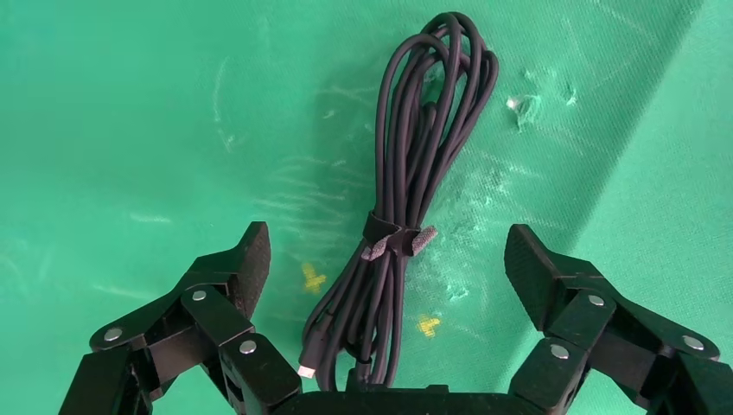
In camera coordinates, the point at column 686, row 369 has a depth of 0.08 m.
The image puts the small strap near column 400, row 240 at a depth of 0.15 m.
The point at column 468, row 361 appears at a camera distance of 0.19 m.
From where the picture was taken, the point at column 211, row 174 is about 0.19 m away.
